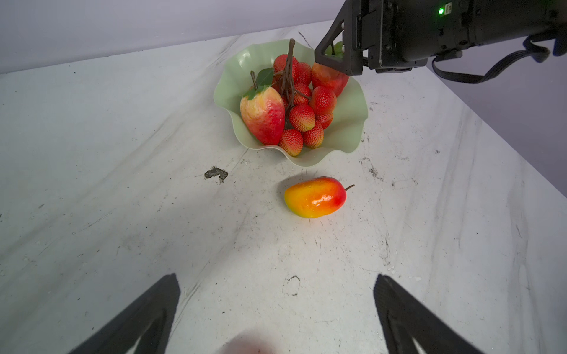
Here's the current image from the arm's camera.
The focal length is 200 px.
Trimming the image from the top edge downward, which of the strawberry at <302, 116> or the mango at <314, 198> stays visible longer?
the mango
Scanning the photo from top to bottom, which of the strawberry at <302, 116> or the mango would you reach last?
the mango
